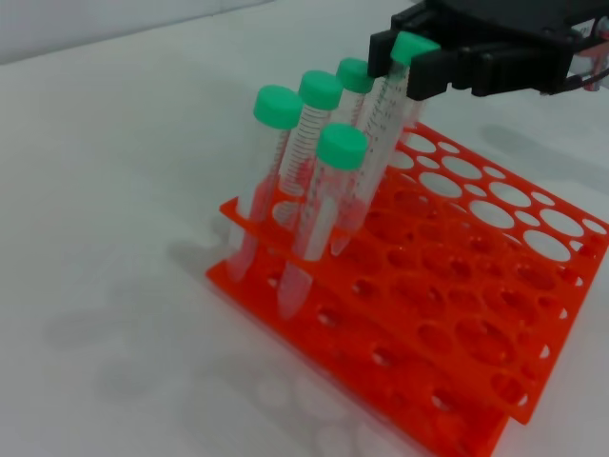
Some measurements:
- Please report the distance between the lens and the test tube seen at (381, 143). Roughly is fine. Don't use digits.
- Thirty centimetres.
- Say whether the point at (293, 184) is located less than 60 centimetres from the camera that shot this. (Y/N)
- Y.
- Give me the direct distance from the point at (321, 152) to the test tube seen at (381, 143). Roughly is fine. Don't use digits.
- Six centimetres.
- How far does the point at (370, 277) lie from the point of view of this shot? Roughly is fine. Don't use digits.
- Twenty-eight centimetres.
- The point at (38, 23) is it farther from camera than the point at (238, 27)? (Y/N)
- N.
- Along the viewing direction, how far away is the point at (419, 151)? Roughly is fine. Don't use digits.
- Forty centimetres.
